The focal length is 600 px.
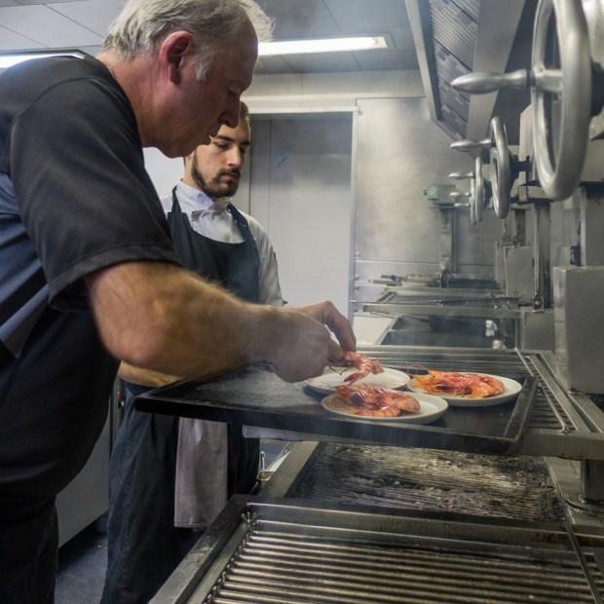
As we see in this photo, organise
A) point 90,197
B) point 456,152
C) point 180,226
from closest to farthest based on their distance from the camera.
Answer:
point 90,197 → point 180,226 → point 456,152

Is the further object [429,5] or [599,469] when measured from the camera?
[429,5]

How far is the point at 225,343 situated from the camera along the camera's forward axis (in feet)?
3.00

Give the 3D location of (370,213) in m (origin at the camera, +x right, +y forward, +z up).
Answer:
(0.60, 5.16, 0.76)

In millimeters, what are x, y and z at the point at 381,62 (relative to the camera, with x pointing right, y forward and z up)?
(651, 4879, 1961)

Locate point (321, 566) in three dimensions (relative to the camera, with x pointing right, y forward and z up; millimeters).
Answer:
(31, 911, -405)

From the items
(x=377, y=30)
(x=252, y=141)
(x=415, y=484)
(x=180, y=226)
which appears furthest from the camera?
(x=252, y=141)

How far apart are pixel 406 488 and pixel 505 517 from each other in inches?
11.5

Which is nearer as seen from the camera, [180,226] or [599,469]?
[599,469]

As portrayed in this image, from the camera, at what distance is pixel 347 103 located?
5.16 meters

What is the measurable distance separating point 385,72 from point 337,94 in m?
0.44

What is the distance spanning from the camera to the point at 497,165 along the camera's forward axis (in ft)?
6.16

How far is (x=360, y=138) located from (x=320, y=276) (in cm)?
142

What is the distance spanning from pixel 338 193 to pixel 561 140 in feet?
16.7

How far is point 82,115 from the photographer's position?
83cm

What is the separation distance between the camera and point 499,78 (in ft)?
3.38

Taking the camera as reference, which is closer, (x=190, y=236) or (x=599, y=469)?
(x=599, y=469)

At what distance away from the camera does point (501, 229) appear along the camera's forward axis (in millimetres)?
4891

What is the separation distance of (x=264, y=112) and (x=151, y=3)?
172 inches

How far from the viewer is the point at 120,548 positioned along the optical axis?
6.56ft

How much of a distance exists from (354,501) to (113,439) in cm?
225

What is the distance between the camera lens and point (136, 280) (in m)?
0.78

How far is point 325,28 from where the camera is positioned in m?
4.06
